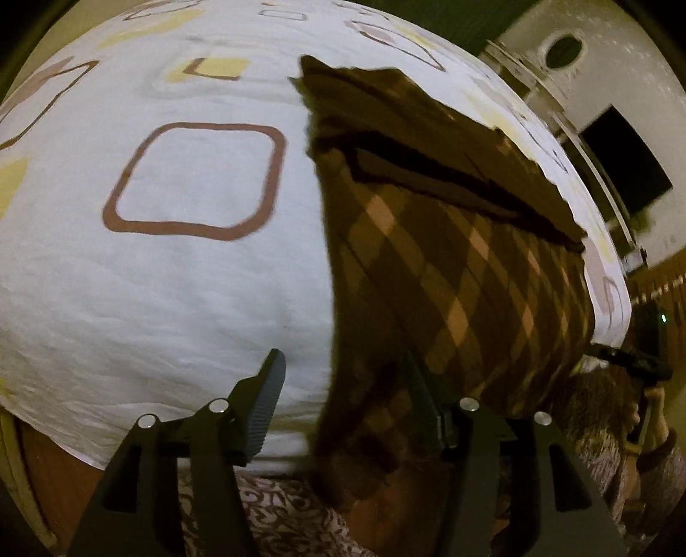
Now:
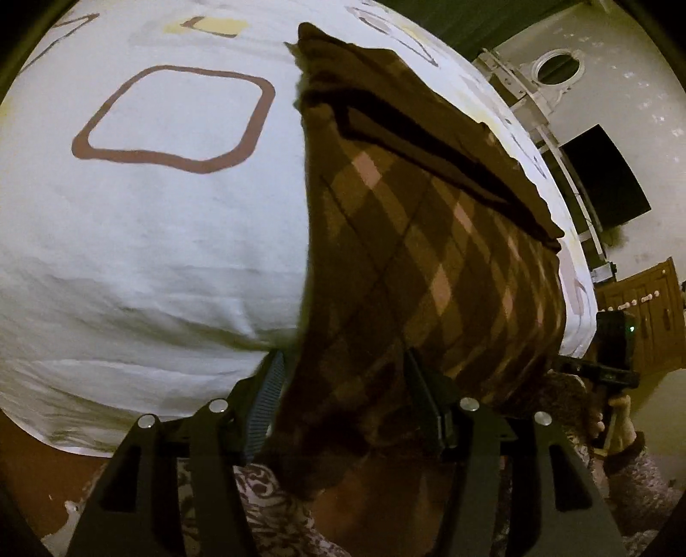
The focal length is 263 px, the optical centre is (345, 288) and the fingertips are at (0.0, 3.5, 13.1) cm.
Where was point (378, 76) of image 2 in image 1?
[384, 106]
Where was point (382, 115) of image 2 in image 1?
[391, 151]
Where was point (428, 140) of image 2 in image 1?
[440, 170]
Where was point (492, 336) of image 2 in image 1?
[513, 355]
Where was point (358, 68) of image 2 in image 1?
[362, 104]
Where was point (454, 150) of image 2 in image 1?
[467, 174]
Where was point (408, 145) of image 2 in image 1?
[420, 177]
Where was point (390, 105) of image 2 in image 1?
[398, 141]
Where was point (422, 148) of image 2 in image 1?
[434, 178]
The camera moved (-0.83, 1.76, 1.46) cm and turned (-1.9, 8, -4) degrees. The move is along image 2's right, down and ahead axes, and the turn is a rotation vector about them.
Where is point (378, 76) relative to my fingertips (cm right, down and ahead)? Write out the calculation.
In image 1: (384, 106)
Lens distortion: too large to triangulate
Estimated depth ≈ 15.3 cm
Right of the camera ≈ 2.6 cm
Down from the camera ≈ -16.5 cm
From the fingertips = (right, down, depth) - fingertips = (2.6, -16.5, 15.3) - (0.0, 3.5, 13.1) = (2.6, -20.0, 2.2) cm
Would closing now pinch that exact spot? no
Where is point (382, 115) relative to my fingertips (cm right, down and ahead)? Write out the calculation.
In image 1: (391, 151)
Lens distortion: too large to triangulate
Estimated depth ≈ 14.5 cm
Right of the camera ≈ 2.4 cm
Down from the camera ≈ -11.5 cm
From the fingertips = (right, down, depth) - fingertips = (2.4, -11.5, 14.5) - (0.0, 3.5, 13.1) = (2.4, -15.0, 1.4) cm
Would closing now pinch that exact spot? no
